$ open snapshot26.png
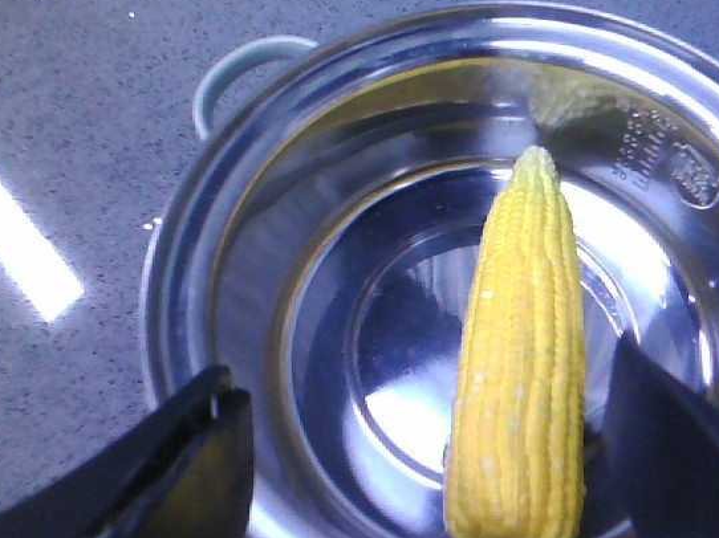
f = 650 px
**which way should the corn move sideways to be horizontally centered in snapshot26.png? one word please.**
left

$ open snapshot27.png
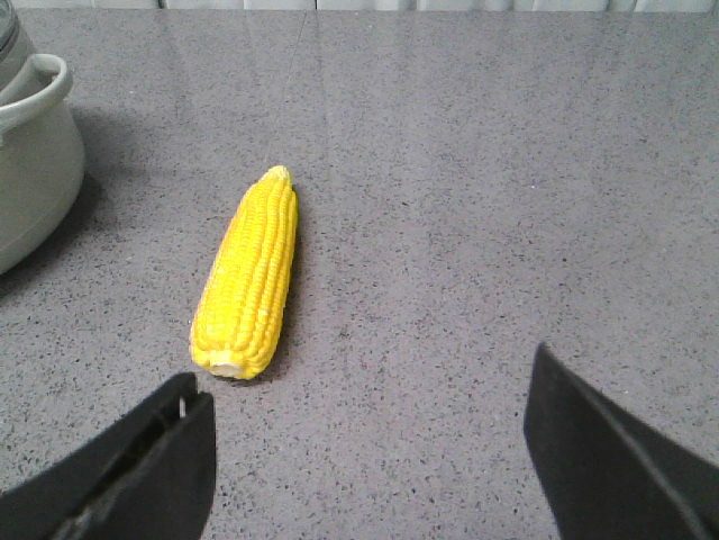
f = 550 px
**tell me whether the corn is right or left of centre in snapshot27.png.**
left

